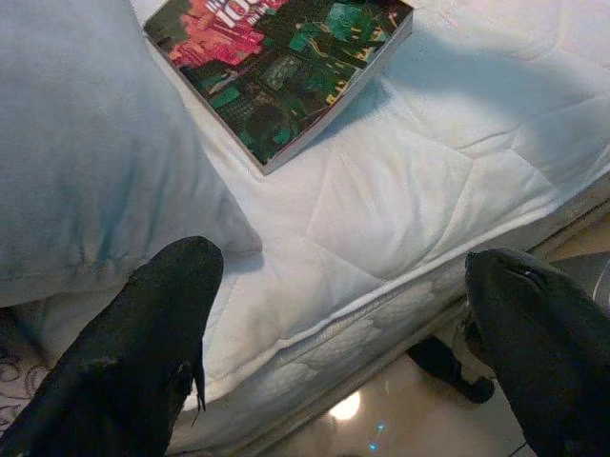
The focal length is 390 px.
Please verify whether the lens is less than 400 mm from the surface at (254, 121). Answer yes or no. yes
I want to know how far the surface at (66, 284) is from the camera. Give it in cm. about 17.8 cm
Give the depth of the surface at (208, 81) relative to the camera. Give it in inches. about 12.6 in
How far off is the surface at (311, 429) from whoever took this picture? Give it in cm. about 77.4 cm
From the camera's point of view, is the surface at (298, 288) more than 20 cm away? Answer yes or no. yes
